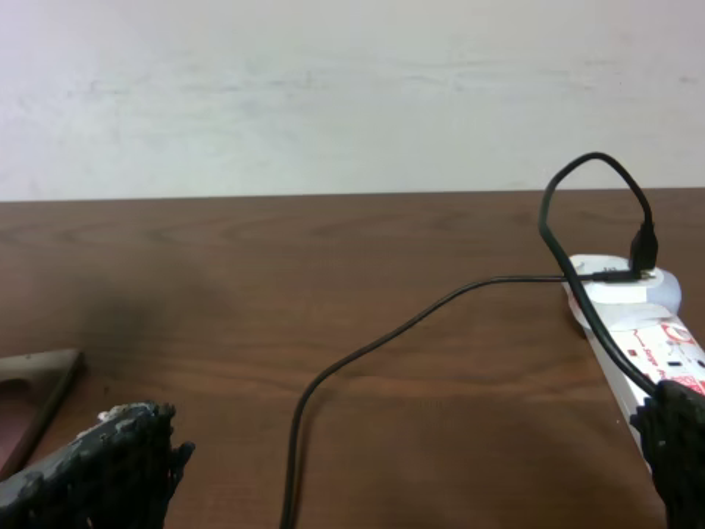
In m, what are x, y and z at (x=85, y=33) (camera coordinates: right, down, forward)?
(-0.296, -0.259, 0.553)

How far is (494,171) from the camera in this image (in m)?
0.563

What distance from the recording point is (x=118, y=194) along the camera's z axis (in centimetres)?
65.7

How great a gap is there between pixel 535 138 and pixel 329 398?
39.2 centimetres

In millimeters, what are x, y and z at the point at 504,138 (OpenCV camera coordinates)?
(178, -146, 541)

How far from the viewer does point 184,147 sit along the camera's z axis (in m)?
0.606

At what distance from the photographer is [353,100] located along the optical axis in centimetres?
54.3

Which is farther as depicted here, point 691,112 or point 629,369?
point 691,112

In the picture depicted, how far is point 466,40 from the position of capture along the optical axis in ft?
1.615

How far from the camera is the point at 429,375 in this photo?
0.328m

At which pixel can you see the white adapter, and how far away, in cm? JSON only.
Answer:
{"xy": [624, 287], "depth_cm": 32.0}

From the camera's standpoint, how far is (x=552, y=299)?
1.267 feet

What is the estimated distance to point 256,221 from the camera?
56.4 centimetres

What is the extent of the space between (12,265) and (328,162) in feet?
1.162

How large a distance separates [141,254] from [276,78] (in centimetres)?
24.2

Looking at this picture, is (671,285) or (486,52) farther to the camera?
(486,52)

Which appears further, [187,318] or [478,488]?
[187,318]

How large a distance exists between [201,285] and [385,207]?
22.5 cm
